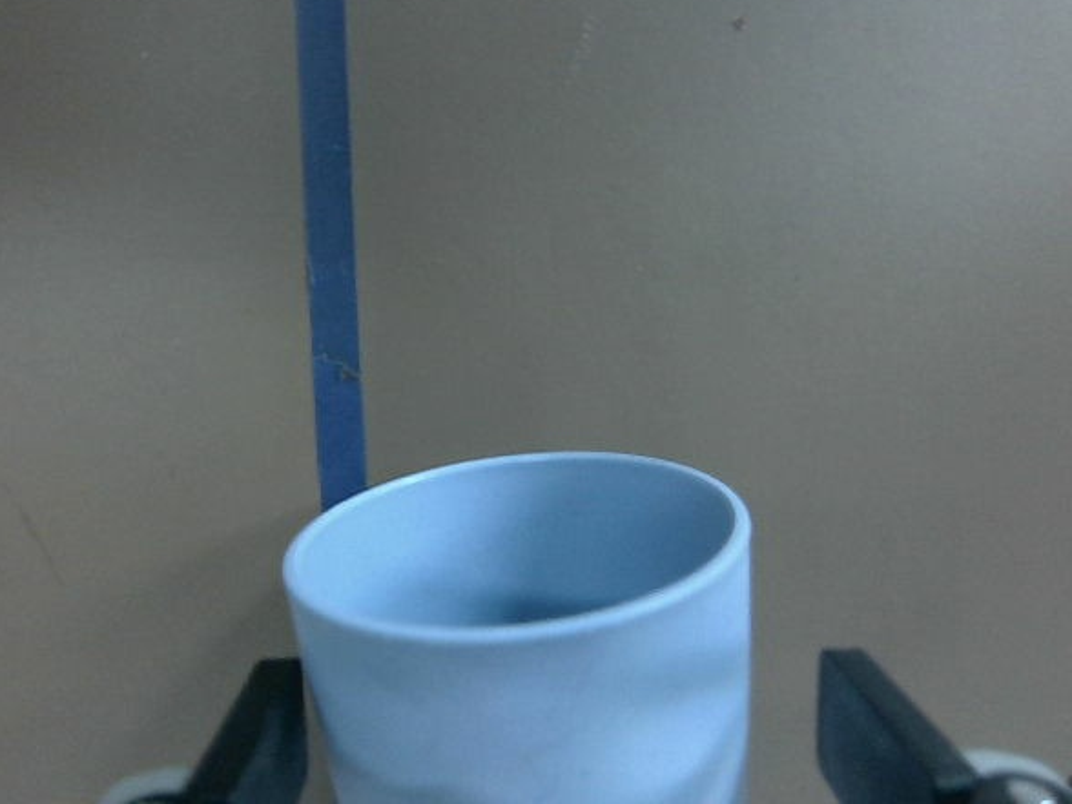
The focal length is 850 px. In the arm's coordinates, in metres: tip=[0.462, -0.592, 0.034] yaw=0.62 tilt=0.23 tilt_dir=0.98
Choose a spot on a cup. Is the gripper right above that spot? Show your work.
Cup: at (525, 659)
Spot straight below the gripper: (555, 674)
Gap right in the picture ~ -0.015 m
Gap up in the picture ~ 0.020 m
Picture right, in the arm's axes = (cos(yaw), sin(yaw)) = (cos(0.62), sin(0.62)) = (0.814, 0.581)
Picture up, in the arm's axes = (-sin(yaw), cos(yaw)) = (-0.581, 0.814)
Move = gap right * picture right + gap up * picture up = -0.015 * (0.814, 0.581) + 0.020 * (-0.581, 0.814) = (-0.024, 0.008) m
Goal = tip + move = (0.462, -0.592) + (-0.024, 0.008) = (0.438, -0.584) m
Distance to move = sqrt((-0.024)**2 + 0.008**2) = 0.025 m
Lined up (within 0.02 m)? 0.025 >= 0.02, so no
